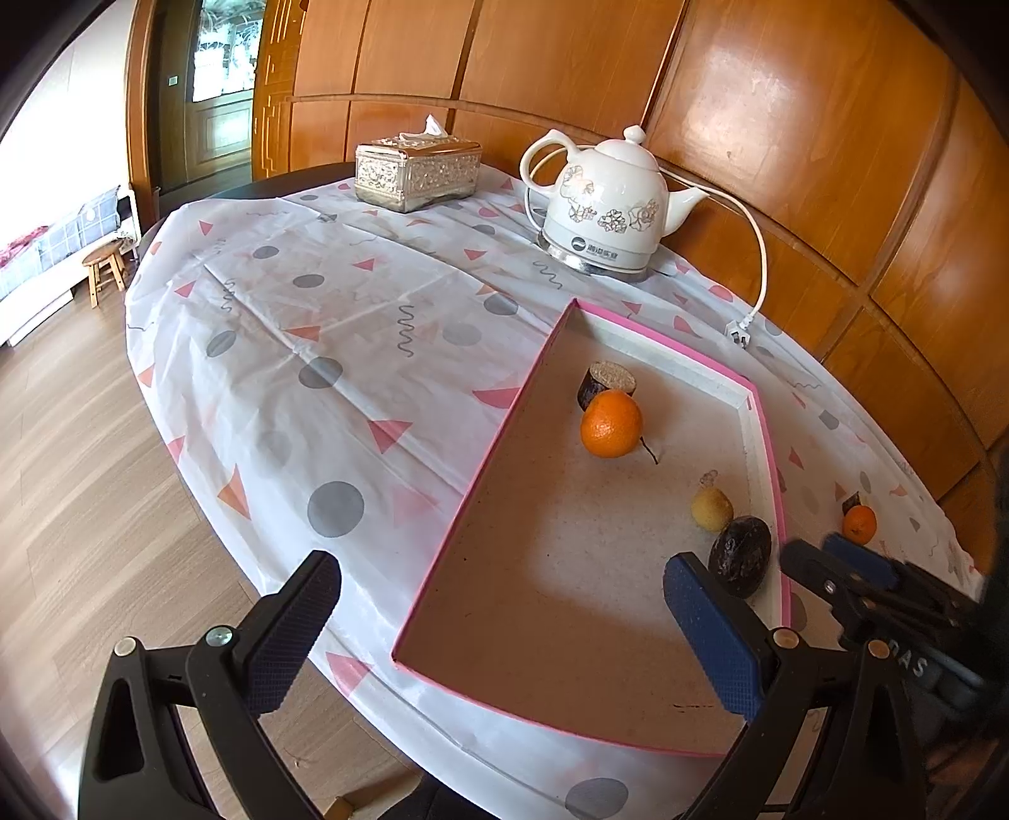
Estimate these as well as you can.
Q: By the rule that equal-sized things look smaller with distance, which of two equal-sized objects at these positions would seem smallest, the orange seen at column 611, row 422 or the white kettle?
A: the white kettle
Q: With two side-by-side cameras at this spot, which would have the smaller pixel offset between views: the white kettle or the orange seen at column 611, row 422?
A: the white kettle
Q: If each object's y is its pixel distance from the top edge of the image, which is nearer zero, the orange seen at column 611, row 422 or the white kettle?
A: the white kettle
